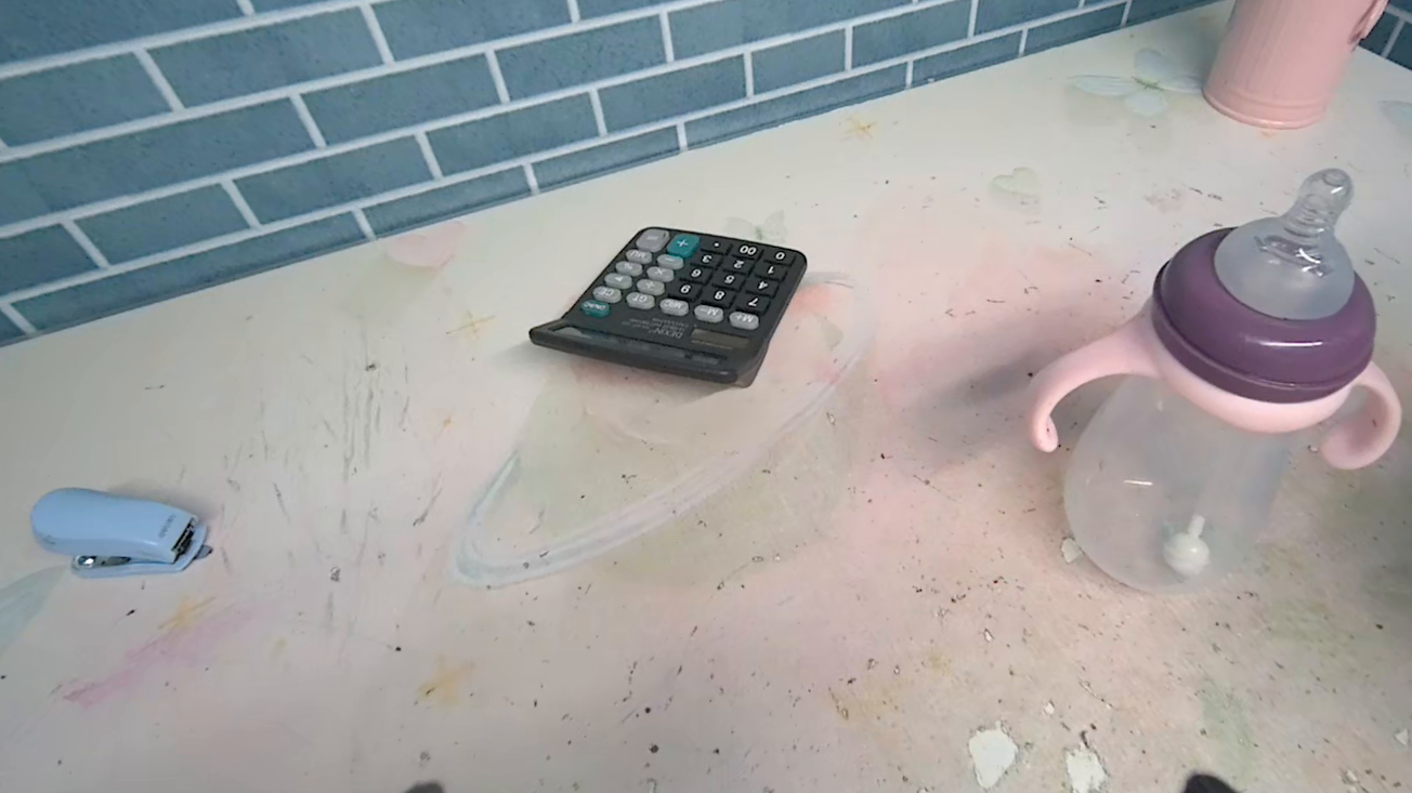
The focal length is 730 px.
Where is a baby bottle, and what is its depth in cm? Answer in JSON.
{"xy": [1242, 349], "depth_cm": 23.2}
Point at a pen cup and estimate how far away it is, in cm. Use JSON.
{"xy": [1307, 8], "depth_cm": 51.5}
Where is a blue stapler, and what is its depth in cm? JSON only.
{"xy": [116, 534], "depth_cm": 32.5}
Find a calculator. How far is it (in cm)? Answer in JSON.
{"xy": [679, 309], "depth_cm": 41.7}
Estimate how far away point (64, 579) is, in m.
0.338
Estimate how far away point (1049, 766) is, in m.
0.280
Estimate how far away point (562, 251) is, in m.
0.485
